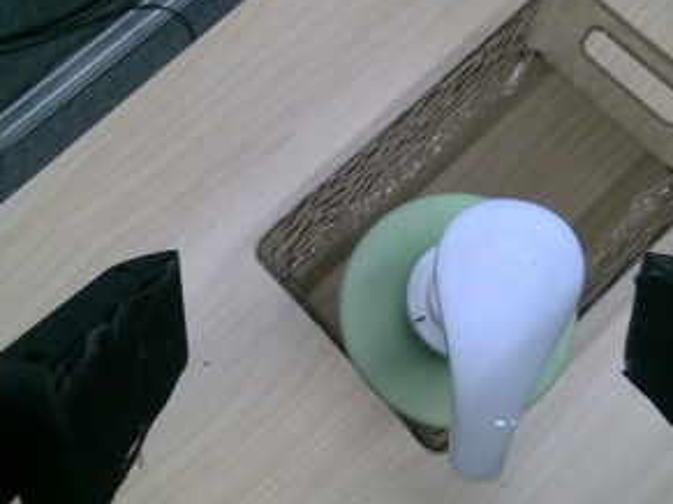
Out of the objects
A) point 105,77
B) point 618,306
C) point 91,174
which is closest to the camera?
point 618,306

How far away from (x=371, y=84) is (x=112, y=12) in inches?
41.23

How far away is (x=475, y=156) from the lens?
1.202 feet

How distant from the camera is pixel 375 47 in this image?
394mm

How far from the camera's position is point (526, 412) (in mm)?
330

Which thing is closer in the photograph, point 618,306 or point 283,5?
point 618,306

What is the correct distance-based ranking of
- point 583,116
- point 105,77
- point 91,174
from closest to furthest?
point 583,116, point 91,174, point 105,77

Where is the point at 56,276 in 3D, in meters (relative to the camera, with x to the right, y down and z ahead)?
(-0.209, 0.018, 0.385)

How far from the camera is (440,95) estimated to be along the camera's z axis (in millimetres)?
317

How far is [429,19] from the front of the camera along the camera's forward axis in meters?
0.394

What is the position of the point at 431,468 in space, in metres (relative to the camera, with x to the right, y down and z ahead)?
(0.063, 0.143, 0.330)

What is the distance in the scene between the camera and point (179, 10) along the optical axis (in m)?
1.164

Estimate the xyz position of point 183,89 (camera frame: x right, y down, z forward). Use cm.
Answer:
(-12.1, -13.0, 40.4)

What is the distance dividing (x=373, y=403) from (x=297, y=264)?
11.0cm

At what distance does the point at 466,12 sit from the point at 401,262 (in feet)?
1.014

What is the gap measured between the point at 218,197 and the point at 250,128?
6.0 centimetres

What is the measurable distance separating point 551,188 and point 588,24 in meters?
0.110

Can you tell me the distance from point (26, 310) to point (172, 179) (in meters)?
0.144

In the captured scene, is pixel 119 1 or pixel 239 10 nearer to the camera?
pixel 239 10

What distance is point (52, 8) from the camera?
3.931 feet

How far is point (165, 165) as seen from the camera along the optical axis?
1.290 feet

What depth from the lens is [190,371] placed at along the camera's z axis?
1.179 ft
